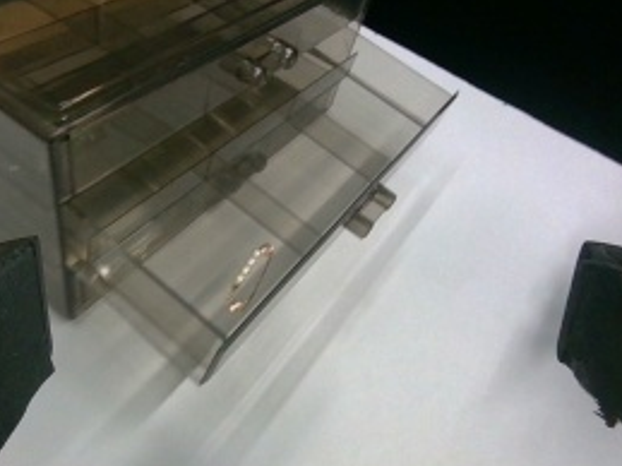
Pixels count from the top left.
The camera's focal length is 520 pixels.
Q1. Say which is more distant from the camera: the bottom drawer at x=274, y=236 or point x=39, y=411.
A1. The bottom drawer at x=274, y=236.

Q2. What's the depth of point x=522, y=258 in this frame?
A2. The camera is 333 mm from point x=522, y=258.

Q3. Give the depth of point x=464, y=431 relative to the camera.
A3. I'd say 246 mm.

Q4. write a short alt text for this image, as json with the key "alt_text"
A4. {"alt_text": "a smoky see-through organizer with an open drawer holding a small shiny pin-like accessory, on a white surface"}

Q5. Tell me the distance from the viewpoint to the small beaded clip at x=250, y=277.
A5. 263 mm or so.

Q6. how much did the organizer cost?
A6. the photo doesn't show a price, so i can't tell.

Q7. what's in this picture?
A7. a tinted clear plastic drawer unit sits on a white surface with its lowest drawer pulled open and a small, shiny pin-shaped item inside, while dark gripper fingers show at both sides.

